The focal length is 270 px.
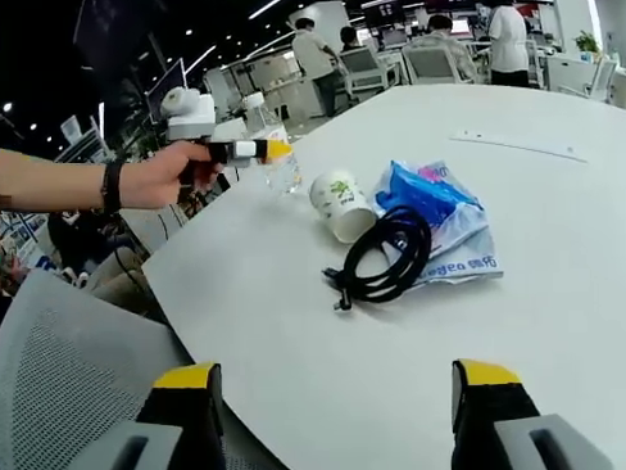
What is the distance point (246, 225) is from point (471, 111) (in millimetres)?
619

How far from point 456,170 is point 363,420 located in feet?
1.23

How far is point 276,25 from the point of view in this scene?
430.4 centimetres

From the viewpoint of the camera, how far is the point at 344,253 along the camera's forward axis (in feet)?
1.05

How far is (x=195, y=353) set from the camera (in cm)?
27.6

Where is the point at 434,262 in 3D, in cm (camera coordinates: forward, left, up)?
(24.7, -11.9, -2.6)

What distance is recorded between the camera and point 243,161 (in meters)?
0.35

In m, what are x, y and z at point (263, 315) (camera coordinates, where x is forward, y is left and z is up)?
(0.288, 0.056, -0.088)

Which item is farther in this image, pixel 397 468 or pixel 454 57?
pixel 454 57

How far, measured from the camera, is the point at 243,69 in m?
4.66

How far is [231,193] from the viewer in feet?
2.05

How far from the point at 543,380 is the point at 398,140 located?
1.694 feet

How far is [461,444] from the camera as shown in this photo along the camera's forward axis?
61 mm

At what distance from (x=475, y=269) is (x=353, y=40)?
2975 mm

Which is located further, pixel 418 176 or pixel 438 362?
pixel 418 176

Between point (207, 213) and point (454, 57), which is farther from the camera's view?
point (454, 57)

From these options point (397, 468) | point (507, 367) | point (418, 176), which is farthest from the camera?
point (418, 176)

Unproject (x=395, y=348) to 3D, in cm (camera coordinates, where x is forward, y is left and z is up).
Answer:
(20.4, -6.8, -9.4)

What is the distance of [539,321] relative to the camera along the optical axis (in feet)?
0.53

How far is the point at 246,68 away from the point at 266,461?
19.308 feet

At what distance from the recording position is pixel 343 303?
0.25 metres

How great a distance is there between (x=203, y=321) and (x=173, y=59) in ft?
19.16

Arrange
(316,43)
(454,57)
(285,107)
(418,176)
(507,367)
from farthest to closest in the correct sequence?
(285,107), (316,43), (454,57), (418,176), (507,367)
